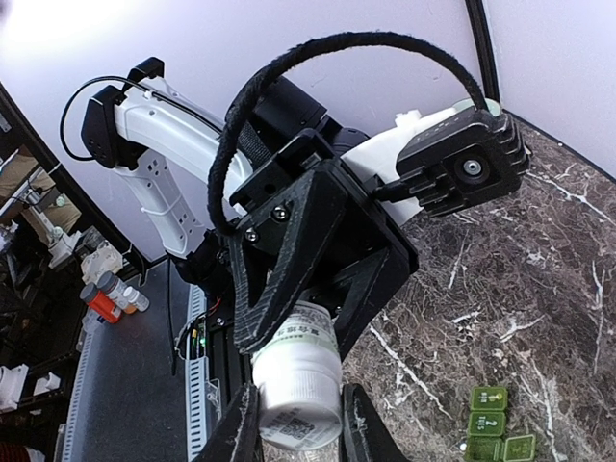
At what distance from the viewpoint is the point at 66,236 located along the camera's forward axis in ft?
3.77

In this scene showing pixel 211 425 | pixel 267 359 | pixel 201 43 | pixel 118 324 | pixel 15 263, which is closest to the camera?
pixel 267 359

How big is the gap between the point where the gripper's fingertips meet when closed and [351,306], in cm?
5.3

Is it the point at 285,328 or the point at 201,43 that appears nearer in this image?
the point at 285,328

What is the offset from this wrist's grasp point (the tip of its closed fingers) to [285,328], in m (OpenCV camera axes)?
(-0.005, -0.019, 0.015)

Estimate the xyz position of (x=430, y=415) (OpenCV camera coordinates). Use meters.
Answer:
(0.155, 0.216, 0.326)

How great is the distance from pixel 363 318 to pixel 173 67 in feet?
2.02

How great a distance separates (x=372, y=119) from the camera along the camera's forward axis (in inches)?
27.71

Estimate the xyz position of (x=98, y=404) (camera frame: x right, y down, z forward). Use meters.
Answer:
(-0.419, 0.361, 0.538)

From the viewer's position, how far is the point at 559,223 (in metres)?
0.41

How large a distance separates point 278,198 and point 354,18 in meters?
0.60

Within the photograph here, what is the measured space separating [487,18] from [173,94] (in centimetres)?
71.0

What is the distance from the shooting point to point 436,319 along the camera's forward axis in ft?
1.35

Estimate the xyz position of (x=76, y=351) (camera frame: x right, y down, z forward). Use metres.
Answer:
(-0.573, 0.309, 0.679)

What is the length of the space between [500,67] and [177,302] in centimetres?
92.4

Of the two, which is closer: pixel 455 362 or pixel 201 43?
pixel 455 362

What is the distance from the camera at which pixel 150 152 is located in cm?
38.8

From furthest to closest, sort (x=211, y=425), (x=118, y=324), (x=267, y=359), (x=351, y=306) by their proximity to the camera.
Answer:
(x=118, y=324), (x=211, y=425), (x=351, y=306), (x=267, y=359)

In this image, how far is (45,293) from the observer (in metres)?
2.78

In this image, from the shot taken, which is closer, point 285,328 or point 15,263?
point 285,328

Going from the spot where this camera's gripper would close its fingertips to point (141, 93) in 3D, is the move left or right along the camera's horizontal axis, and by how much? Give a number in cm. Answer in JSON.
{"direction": "left", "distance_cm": 16.0}

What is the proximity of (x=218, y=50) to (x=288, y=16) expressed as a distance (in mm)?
149

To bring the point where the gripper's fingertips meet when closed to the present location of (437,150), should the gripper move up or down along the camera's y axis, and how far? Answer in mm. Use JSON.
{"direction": "up", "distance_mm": 84}

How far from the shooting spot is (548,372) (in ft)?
0.95

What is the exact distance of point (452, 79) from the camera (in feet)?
2.23

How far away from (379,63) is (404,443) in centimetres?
68.7

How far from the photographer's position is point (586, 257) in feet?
1.15
